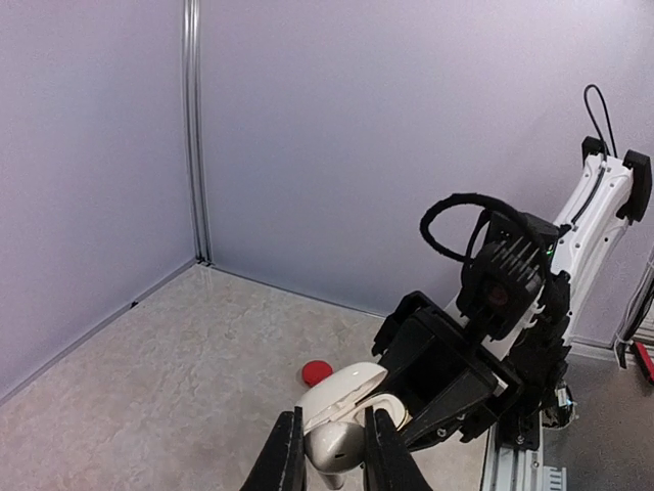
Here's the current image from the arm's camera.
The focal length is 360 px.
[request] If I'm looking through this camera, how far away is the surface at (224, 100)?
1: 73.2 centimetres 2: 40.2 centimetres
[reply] 1
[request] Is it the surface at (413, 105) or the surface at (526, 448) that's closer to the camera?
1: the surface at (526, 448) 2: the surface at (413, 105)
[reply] 1
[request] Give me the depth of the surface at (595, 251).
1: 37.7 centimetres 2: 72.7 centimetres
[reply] 1
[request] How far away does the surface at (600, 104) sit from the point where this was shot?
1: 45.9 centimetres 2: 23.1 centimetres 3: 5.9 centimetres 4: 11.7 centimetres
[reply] 1
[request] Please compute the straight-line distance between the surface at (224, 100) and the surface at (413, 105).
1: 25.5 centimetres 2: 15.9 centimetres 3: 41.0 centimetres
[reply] 3
